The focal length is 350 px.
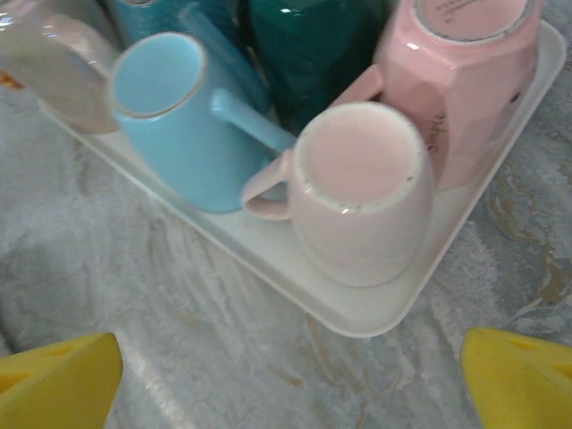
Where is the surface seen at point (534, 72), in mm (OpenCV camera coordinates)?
(116, -67, 162)

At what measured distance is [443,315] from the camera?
0.21 meters

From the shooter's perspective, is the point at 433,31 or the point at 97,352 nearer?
the point at 97,352

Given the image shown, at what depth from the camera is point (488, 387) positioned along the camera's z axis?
0.270ft

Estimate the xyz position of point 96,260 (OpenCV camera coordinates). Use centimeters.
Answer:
(-15.1, 3.6, 27.3)

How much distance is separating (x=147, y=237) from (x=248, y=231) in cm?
8.3

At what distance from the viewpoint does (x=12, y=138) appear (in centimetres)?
33.7

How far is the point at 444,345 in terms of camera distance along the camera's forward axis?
8.20 inches

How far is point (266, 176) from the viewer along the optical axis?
7.30 inches

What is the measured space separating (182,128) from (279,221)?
0.10 m

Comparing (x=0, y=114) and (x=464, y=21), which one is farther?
(x=0, y=114)

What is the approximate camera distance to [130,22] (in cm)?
21.7

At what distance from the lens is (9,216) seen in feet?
1.00

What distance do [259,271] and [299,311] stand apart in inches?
1.49

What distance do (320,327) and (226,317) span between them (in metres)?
0.07

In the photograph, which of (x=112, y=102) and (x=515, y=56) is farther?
(x=112, y=102)

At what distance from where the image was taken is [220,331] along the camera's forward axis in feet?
0.78

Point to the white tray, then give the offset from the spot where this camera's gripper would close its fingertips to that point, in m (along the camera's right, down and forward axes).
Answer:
(353, 313), offset (0.041, 0.027, 0.128)
